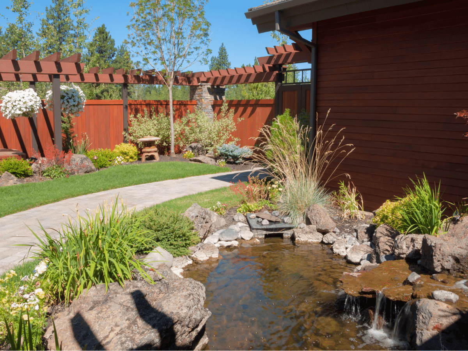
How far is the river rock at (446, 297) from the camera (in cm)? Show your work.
Endpoints: (431, 293), (458, 298)
Real size: about 22.0 cm
Size in pixels = sqrt((458 - 431)^2 + (298 - 293)^2) = 27 px
Focal length: about 360 px
Depth = focal length * real size / size in pixels = 360 * 22.0 / 27 = 293.3 cm
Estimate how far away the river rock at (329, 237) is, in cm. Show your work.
Endpoints: (322, 238), (337, 238)
Real size: about 21.3 cm
Size in pixels = 337 - 322 = 15 px
Depth = focal length * real size / size in pixels = 360 * 21.3 / 15 = 511.2 cm
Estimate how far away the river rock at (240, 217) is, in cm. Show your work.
Endpoints: (232, 218), (245, 218)
Real size: about 21.5 cm
Size in pixels = 245 - 232 = 13 px
Depth = focal length * real size / size in pixels = 360 * 21.5 / 13 = 595.4 cm
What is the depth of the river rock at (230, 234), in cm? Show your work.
Endpoints: (219, 234), (238, 234)
Real size: about 28.5 cm
Size in pixels = 238 - 219 = 19 px
Depth = focal length * real size / size in pixels = 360 * 28.5 / 19 = 540.0 cm
